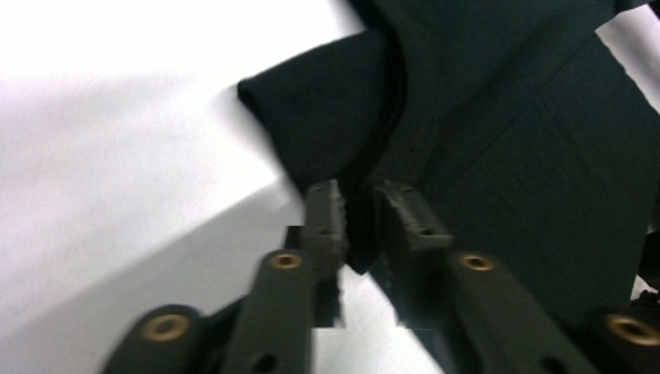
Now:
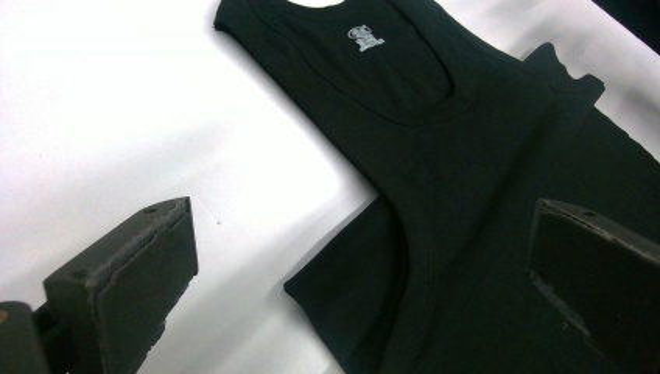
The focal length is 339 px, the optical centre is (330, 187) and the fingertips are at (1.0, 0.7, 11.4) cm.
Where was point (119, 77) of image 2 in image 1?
out of view
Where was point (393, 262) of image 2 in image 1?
[384, 99]
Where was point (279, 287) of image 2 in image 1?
[230, 93]
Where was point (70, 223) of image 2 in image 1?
out of view
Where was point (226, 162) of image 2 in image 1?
out of view
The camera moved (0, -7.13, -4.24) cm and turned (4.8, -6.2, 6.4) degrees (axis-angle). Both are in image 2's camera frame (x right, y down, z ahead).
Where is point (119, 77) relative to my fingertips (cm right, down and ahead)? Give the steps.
Match in image 1: out of view, so can't triangulate
Depth by eye: about 19.1 cm
Right of the camera: about -12.0 cm
Down from the camera: about -6.3 cm
Offset = (right, down, depth) - fingertips = (-12.0, -6.3, 19.1) - (1.0, 0.7, 11.4) = (-13.0, -7.0, 7.7) cm
Between the fingers? no
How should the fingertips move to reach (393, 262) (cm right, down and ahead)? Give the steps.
Match in image 1: (384, 99)
Lens distortion: small
Corrected for the turn = (384, 99) rotated by (-4.8, 6.2, -6.4) degrees = (412, 120)
Disparity in y = 120 - 262 = -142 px
Pixels from centre = 120 - 187 = -67 px
Depth = (focal length * move down - pixels from centre * move ahead) / disparity = (339 * (-7.13) - (-67) * (-4.24)) / (-142) = (-2417.07 - 284.08) / (-142) = -2701.15 / (-142) = 19.0 cm
Right of the camera = (x - centre x) * depth / focal length = (393 - 330) * 19.0 / 339 = 3.5 cm
Down from the camera = (y - centre y) * depth / focal length = (262 - 187) * 19.0 / 339 = 4.2 cm
Offset = (right, down, depth) - fingertips = (3.5, 4.2, 19.0) - (1.0, 0.7, 11.4) = (2.5, 3.5, 7.6) cm
Between the fingers? no
